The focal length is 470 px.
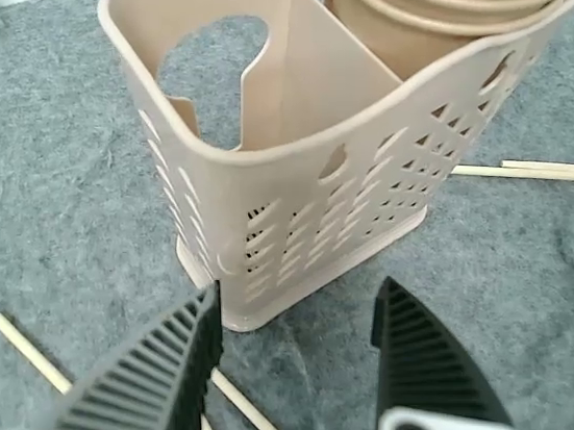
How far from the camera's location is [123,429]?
7.8 centimetres

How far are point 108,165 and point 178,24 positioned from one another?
0.153m

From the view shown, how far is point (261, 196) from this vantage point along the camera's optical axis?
123 mm

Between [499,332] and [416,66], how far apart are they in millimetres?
156

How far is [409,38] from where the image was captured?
14.3cm

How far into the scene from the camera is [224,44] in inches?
12.82

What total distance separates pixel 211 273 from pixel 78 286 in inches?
3.57

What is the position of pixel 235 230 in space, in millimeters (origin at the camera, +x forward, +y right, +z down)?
(139, -15, 5)

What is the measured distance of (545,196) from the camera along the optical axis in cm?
27.8

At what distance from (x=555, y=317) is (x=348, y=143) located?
18.5cm

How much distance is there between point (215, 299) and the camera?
4.64 inches

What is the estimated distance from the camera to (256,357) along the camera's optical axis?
0.756 feet

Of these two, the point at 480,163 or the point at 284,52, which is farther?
the point at 480,163

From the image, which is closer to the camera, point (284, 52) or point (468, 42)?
point (468, 42)

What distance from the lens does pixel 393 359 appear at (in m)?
0.096

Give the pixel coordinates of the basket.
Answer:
[280, 182]

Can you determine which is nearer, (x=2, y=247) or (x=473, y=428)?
(x=473, y=428)

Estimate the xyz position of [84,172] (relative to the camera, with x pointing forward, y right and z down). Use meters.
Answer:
(0.276, -0.120, -0.025)
